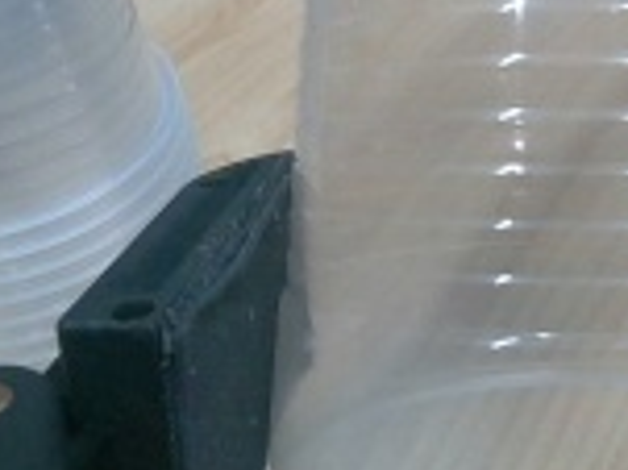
Q1. How far back from the lens is the cup near (596, 210), in m? Tell me briefly.
A1. Depth: 0.082 metres.

Q2. How far is point (64, 147) from me, looking through this camera, in m? Tell me briefly.
A2. About 0.168 metres.

Q3. Is point (89, 226) more distant from the camera than 0.3 metres? Answer yes or no.
A3. no

